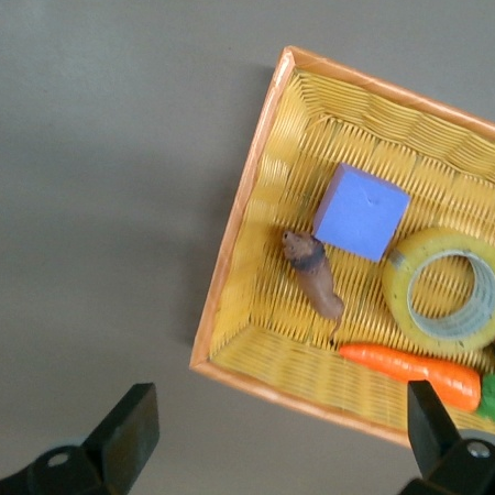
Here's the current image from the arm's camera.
<question>Pulling a string tight with the tape as the anchor and the purple cube located at x=361, y=208 as the far end, which way does it stretch in the image, left or right?</question>
<answer>Left.</answer>
<question>Would nudging the tape a little to the right in the camera's view make the gap between the tape and the gripper smaller or larger?</question>
<answer>Larger.</answer>
<question>If a loop walks image rows from top to bottom, which of the purple cube located at x=361, y=208 or the tape does it hit last?</question>
<answer>The tape.</answer>
<question>Of the gripper's right or left sides in the wrist camera view, which one has the purple cube located at x=361, y=208?</question>
<answer>Right.</answer>
